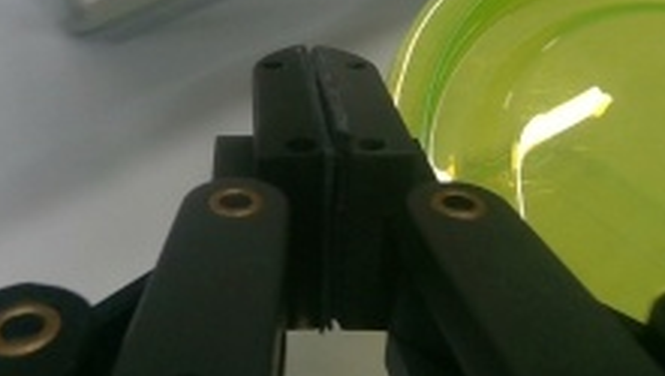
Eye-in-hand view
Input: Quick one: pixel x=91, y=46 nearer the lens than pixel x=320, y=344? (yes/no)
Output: no
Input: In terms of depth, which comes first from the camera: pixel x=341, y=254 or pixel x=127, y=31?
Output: pixel x=341, y=254
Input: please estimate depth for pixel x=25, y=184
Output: 15.2 cm
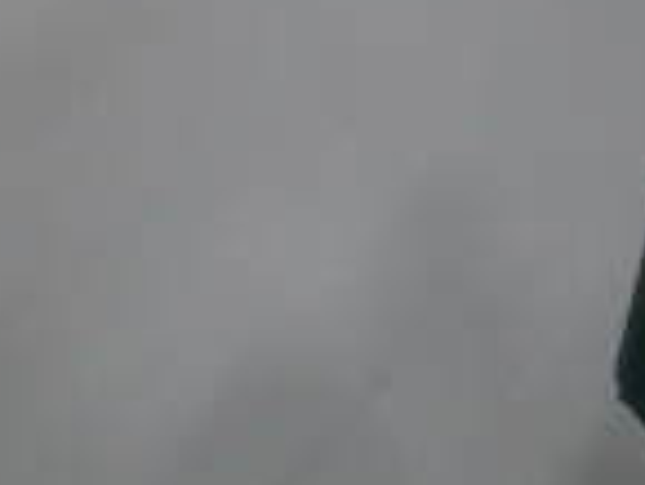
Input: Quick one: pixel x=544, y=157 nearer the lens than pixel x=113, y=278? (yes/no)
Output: no
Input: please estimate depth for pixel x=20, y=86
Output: 14.3 cm
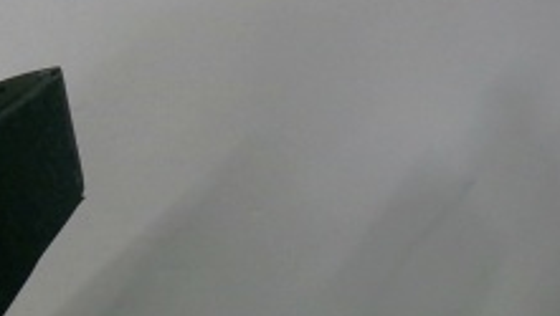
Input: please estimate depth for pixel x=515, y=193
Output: 12.2 cm
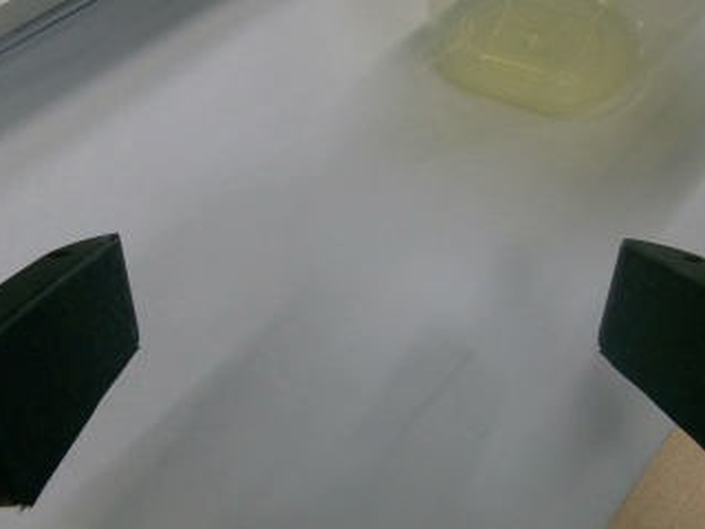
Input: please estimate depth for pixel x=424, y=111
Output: 16.4 cm
